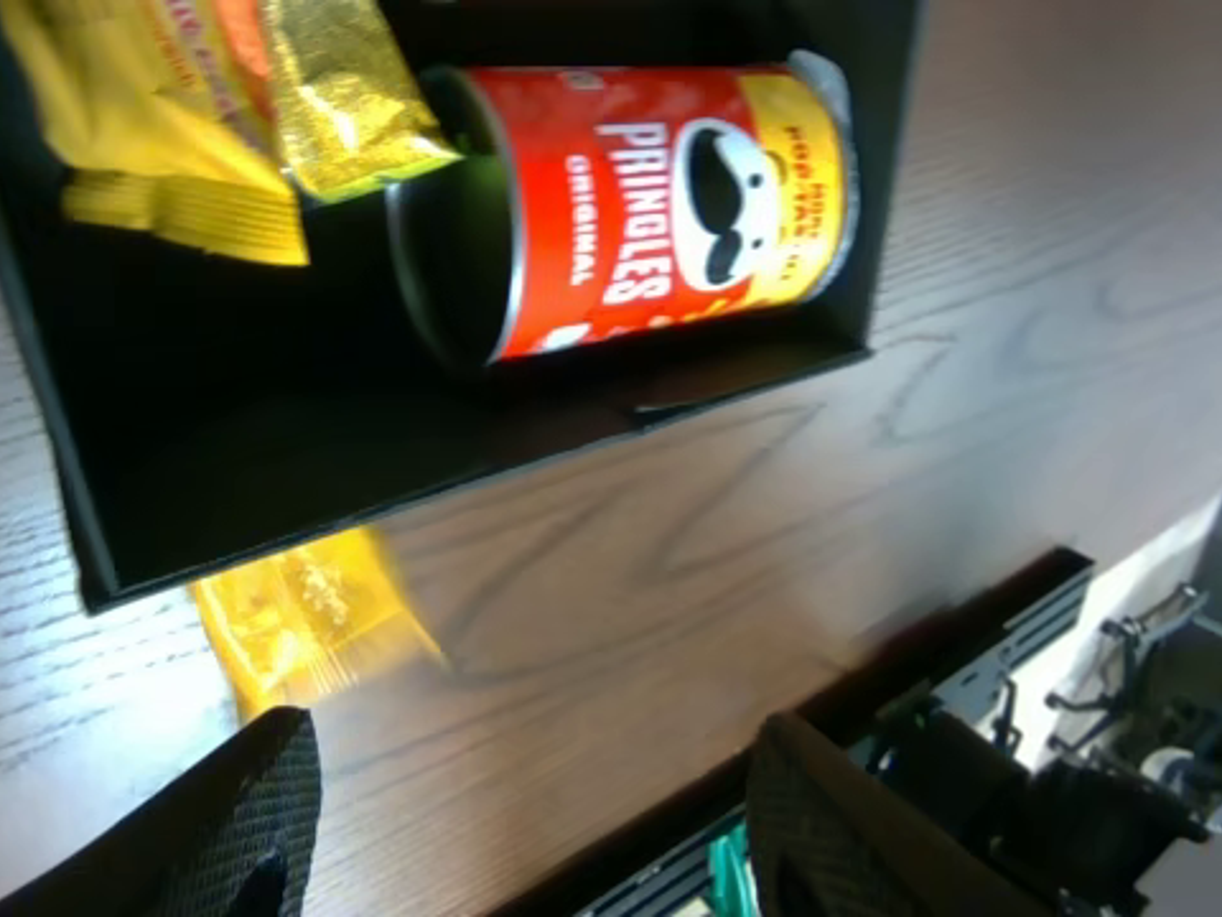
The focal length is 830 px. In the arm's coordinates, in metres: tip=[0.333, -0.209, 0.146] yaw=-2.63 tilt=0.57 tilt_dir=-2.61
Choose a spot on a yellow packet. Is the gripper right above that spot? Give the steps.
Yellow packet: at (309, 622)
Spot straight below the gripper: (204, 369)
Error right in the image: about 0.019 m
Error up in the image: about -0.090 m
Image right, in the arm's axes = (cos(yaw), sin(yaw)) = (cos(-2.63), sin(-2.63)) = (-0.872, -0.490)
Image up, in the arm's axes = (-sin(yaw), cos(yaw)) = (0.490, -0.872)
Move = error right * image right + error up * image up = 0.019 * (-0.872, -0.490) + (-0.090) * (0.490, -0.872) = (-0.061, 0.069) m
Goal = tip + move = (0.333, -0.209) + (-0.061, 0.069) = (0.272, -0.140) m
Distance to move = sqrt((-0.061)^2 + 0.069^2) = 0.092 m
Lined up (within 0.02 m)? 0.092 >= 0.02, so no
